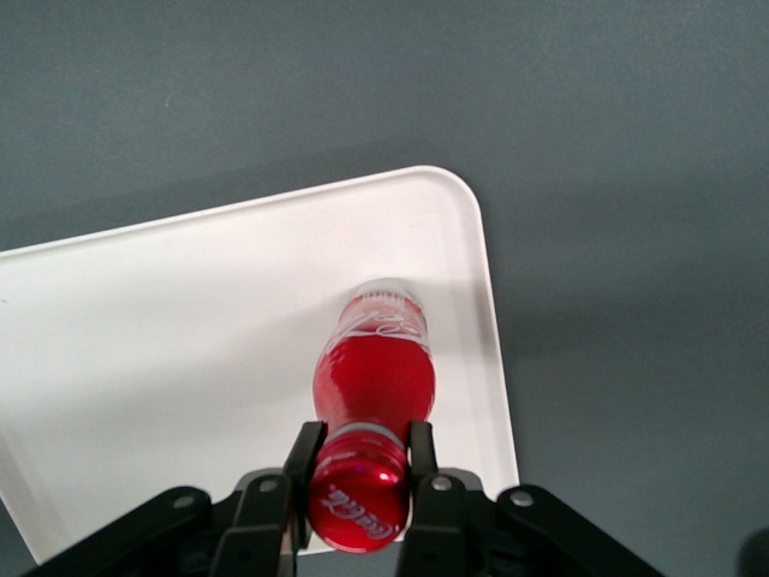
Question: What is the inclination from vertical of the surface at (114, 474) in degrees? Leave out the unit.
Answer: 90

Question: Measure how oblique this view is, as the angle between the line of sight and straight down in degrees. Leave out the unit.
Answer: 16

